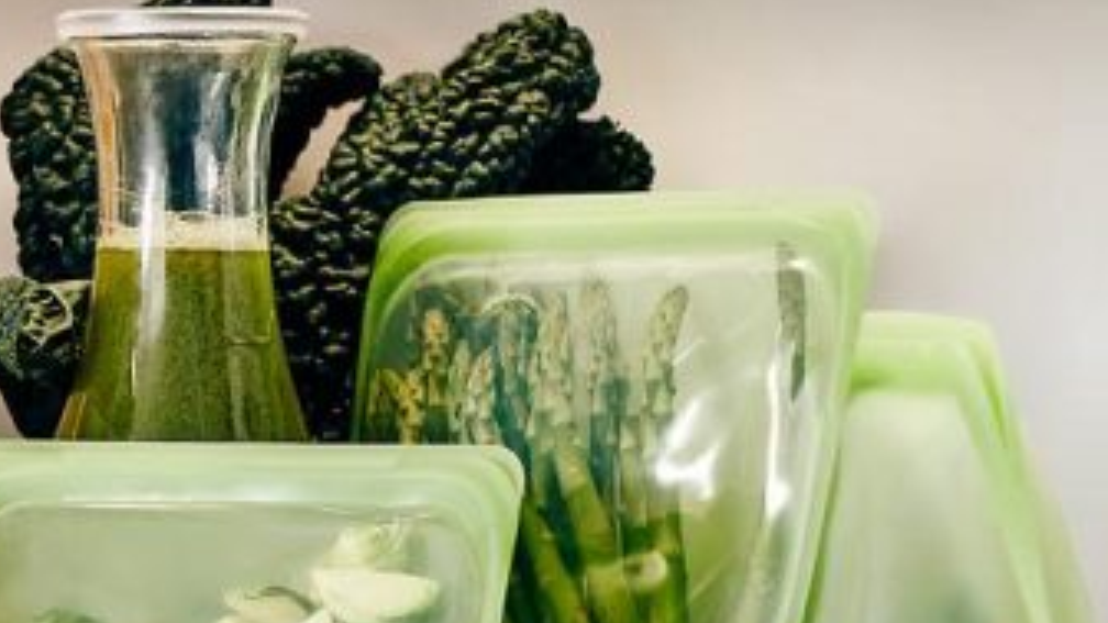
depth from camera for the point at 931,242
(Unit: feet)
From the viewpoint of this photo, the point at 931,242 is 5.6 feet away.
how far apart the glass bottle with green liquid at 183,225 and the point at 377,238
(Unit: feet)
The estimated distance from the point at 377,238 to the glass bottle with green liquid at 183,225 is 0.3 feet.
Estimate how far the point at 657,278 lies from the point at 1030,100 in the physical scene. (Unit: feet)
In the real scene, the point at 1030,100 and the point at 657,278 are separated by 0.7 feet, point to point.
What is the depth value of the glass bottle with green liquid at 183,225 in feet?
The camera sees the glass bottle with green liquid at 183,225 at a depth of 5.1 feet.
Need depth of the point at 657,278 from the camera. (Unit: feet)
The photo places the point at 657,278 at a depth of 5.1 feet.
